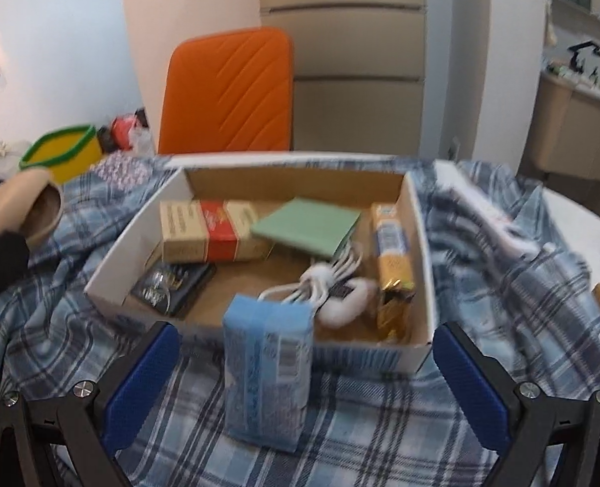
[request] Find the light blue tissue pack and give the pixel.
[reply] (269,373)
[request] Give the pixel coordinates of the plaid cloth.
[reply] (357,448)
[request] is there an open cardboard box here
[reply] Yes.
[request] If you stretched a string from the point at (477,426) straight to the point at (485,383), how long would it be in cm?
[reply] 1.4cm.
